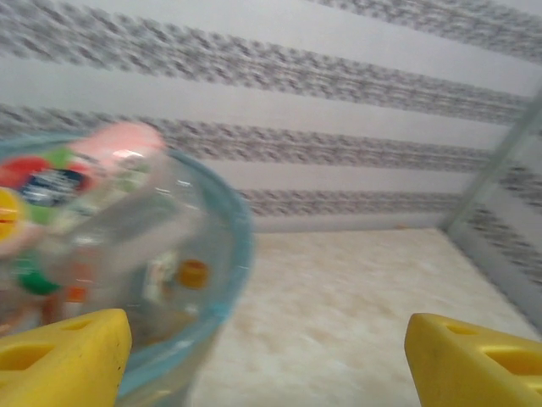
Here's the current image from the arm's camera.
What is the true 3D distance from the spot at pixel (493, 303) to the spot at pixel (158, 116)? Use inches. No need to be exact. 31 in
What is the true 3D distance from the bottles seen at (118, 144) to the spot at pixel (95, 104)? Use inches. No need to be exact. 9 in
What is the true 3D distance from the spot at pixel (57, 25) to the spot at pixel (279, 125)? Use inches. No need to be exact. 13 in
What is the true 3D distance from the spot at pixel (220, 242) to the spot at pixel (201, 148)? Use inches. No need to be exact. 11 in
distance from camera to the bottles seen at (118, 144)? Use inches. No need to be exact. 11 in
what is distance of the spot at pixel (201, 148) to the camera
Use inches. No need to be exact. 22 in
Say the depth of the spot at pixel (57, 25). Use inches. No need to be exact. 16 in
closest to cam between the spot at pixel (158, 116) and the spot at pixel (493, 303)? The spot at pixel (158, 116)
